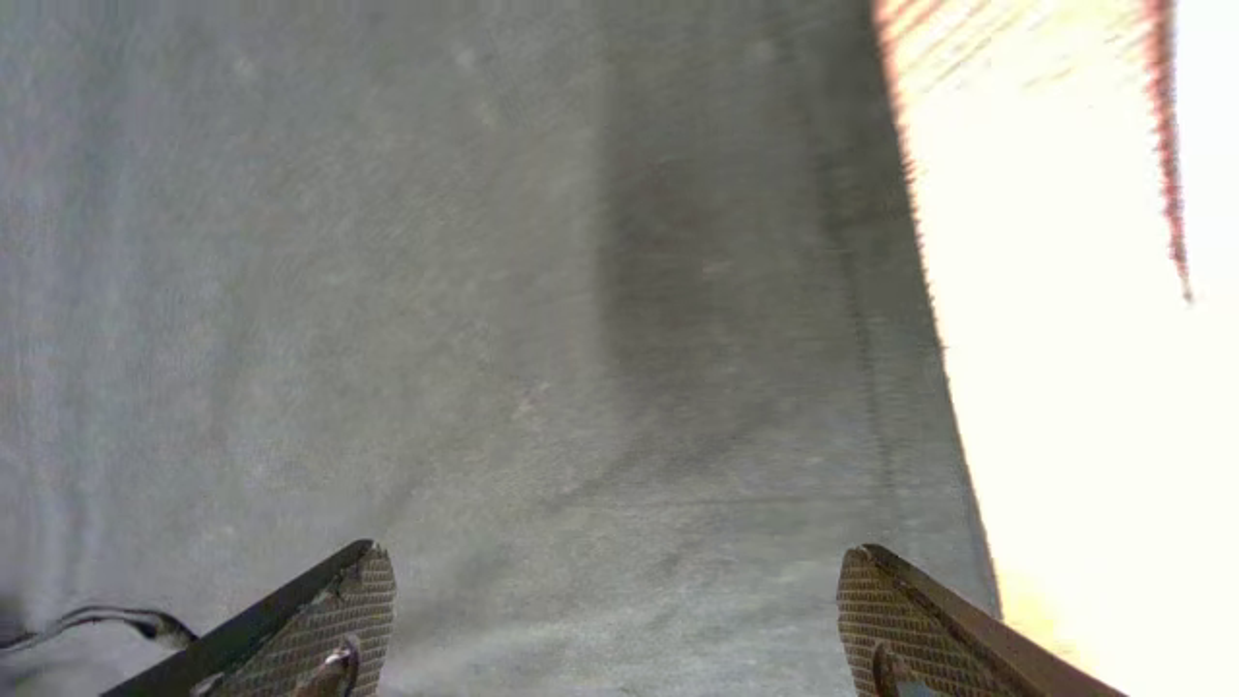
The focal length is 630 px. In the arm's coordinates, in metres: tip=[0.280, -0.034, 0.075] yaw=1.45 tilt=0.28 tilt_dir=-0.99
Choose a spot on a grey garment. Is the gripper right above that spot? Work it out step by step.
Grey garment: pixel (461, 289)
Where the gripper would land: (684, 298)
Gap right in the picture ≈ -0.063 m
Gap up in the picture ≈ -0.005 m
Picture right, in the arm's axes = (cos(yaw), sin(yaw)) = (cos(1.45), sin(1.45)) = (0.121, 0.993)
Picture up, in the arm's axes = (-sin(yaw), cos(yaw)) = (-0.993, 0.121)
Move = gap right × picture right + gap up × picture up = -0.063 × (0.121, 0.993) + (-0.005) × (-0.993, 0.121) = (-0.003, -0.063) m
Goal = tip + move = (0.280, -0.034) + (-0.003, -0.063) = (0.277, -0.097) m
Distance to move = √((-0.003)² + (-0.063)²) = 0.063 m
Lined up (within 0.02 m)? 0.063 ≥ 0.02, so no
